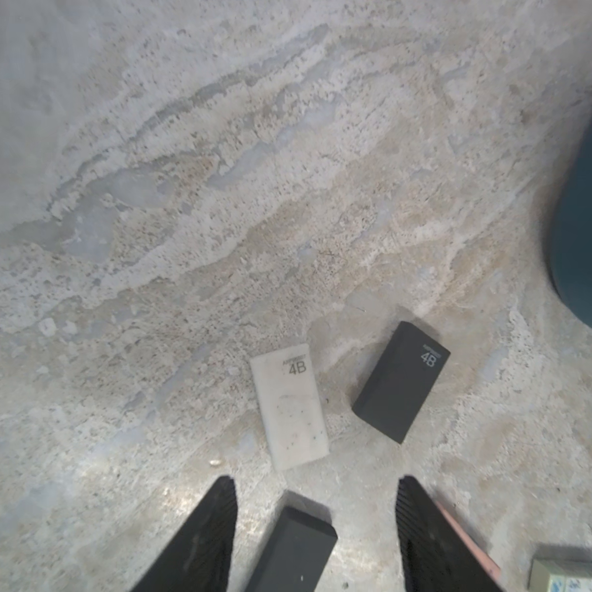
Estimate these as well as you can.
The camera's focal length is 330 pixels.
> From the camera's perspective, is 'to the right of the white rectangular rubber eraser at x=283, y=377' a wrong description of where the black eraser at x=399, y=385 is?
no
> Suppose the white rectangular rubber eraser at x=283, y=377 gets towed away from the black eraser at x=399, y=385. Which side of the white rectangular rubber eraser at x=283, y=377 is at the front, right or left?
left
